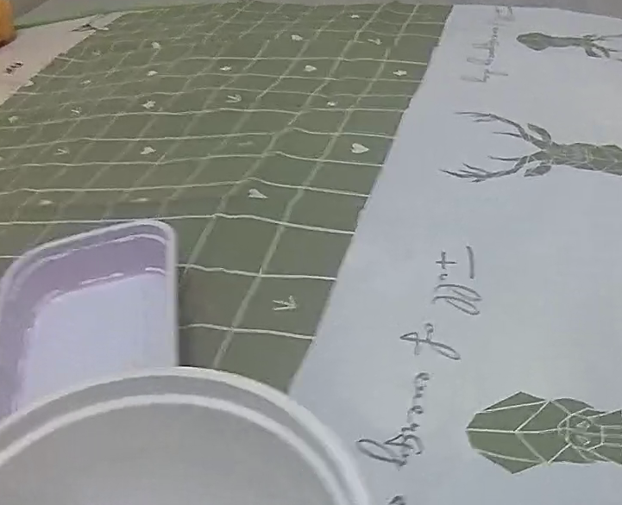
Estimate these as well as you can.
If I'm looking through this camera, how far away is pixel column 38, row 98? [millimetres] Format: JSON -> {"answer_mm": 754}
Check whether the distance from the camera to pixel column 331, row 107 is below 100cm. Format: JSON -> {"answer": true}
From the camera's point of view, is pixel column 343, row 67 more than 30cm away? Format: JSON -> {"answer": true}
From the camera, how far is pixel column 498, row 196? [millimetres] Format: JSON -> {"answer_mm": 448}
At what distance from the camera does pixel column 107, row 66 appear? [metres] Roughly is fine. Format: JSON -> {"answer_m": 0.80}
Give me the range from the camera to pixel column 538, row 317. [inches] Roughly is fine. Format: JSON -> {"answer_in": 14}
